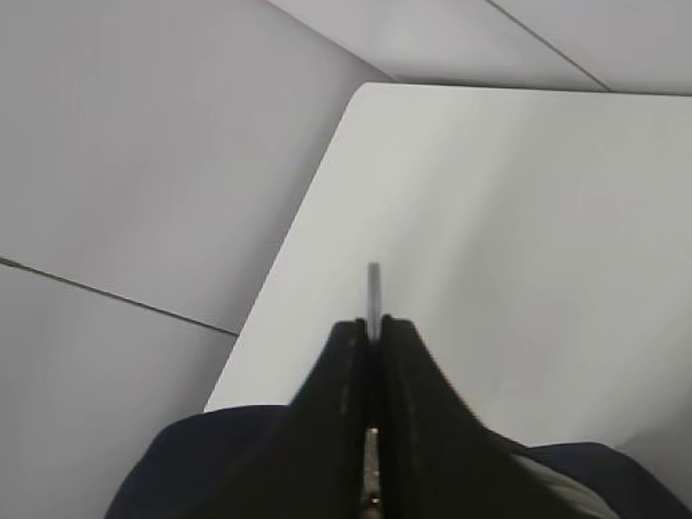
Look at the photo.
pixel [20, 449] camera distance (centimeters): 83.8
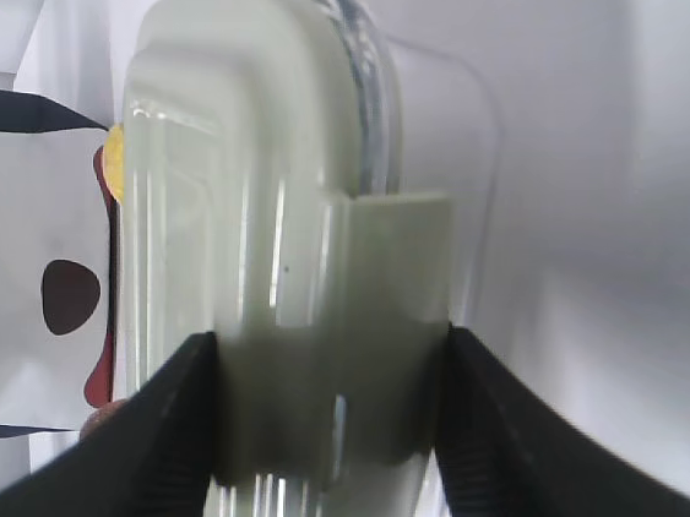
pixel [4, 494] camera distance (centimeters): 6.8
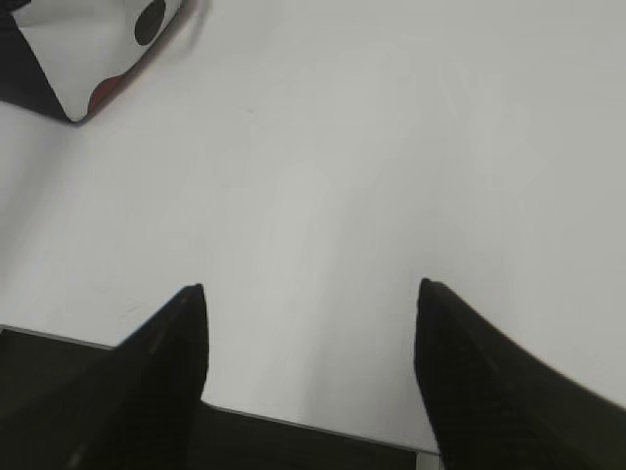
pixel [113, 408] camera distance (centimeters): 7.0
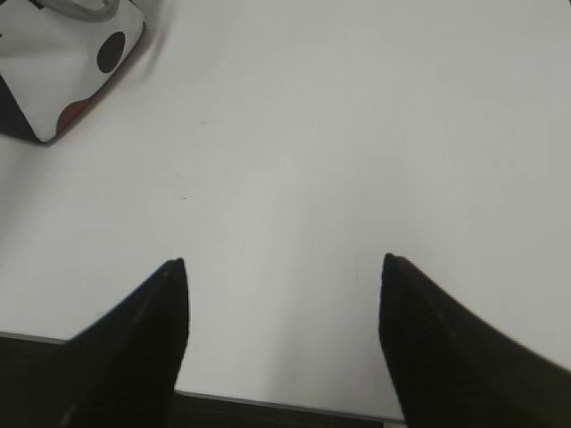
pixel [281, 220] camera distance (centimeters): 39.9
